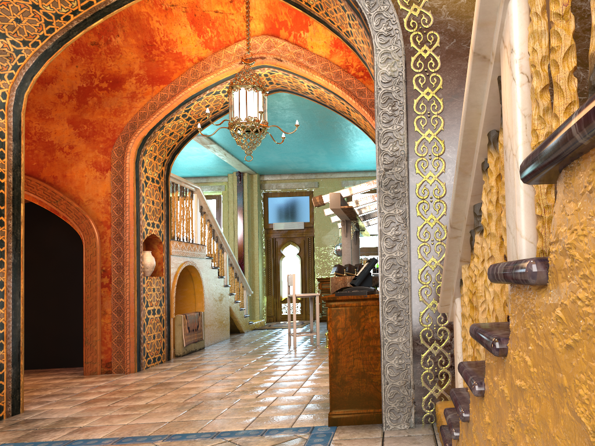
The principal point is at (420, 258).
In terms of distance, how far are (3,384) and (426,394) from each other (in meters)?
4.03

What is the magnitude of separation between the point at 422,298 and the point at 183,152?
10284 millimetres

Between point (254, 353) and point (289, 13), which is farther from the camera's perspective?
point (254, 353)

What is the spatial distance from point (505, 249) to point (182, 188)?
28.7ft

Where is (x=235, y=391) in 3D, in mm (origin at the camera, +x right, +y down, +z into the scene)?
(-1964, 1458, 5414)

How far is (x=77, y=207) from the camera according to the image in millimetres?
6979

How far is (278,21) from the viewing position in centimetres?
693

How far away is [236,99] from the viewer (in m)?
6.04

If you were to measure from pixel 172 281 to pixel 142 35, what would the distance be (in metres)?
3.74

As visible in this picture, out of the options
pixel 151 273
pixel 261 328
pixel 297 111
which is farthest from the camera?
pixel 261 328

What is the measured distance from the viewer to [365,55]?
15.9 feet

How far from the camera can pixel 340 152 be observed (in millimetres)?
12631

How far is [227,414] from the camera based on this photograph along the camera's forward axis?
4451 mm

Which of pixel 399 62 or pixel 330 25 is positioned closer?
pixel 399 62

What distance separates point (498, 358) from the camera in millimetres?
1380

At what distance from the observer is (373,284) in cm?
1245

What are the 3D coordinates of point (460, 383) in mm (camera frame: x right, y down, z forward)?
(259, 709, 2802)

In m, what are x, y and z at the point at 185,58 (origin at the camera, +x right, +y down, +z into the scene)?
(-3.38, -2.87, 7.10)

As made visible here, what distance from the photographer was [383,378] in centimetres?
385

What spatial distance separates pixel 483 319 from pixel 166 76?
7.01 metres

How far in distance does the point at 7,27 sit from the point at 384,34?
3465 mm

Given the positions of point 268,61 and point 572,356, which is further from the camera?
point 268,61

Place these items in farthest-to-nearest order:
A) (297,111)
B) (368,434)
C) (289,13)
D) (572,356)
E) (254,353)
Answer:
(297,111), (254,353), (289,13), (368,434), (572,356)
